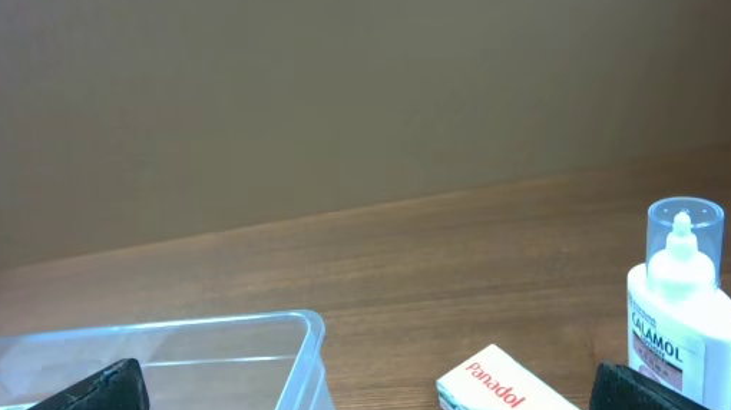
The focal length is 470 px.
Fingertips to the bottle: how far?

approximately 183 millimeters

